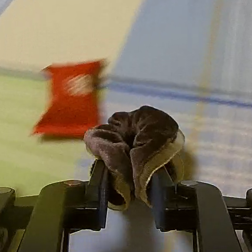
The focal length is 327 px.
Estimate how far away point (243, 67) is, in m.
0.233
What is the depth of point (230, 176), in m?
0.186
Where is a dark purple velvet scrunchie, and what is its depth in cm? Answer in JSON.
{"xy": [136, 138], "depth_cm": 13.9}
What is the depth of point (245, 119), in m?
0.208
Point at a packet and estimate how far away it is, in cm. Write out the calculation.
Position in the image: (70, 101)
Endpoints: (65, 138), (72, 63)
Span in the image = sqrt((72 - 65)**2 + (138 - 63)**2) = 75 px
Physical span ~ 5.5 cm
Distance = focal length * physical span / span in the image = 327 * 5.5 / 75 = 24.0 cm
